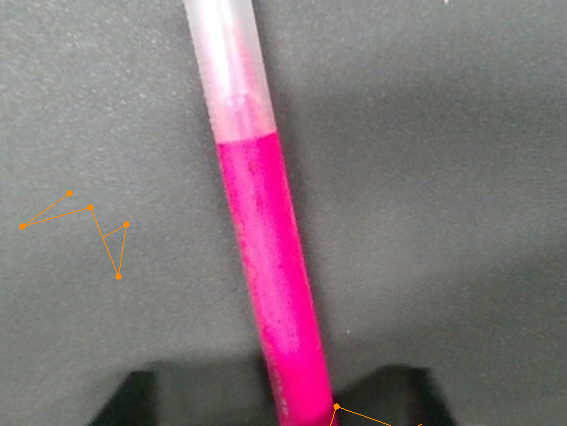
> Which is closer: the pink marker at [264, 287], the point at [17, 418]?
pink marker at [264, 287]
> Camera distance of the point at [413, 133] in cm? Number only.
14.0
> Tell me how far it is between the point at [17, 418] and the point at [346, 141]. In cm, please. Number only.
12.4
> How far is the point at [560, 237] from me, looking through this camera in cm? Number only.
14.5
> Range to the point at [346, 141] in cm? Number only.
14.1
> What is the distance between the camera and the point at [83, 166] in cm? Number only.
14.6
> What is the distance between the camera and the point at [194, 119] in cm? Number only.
14.2
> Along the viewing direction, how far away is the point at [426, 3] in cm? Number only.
13.2
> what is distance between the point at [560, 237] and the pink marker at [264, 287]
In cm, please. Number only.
8.1
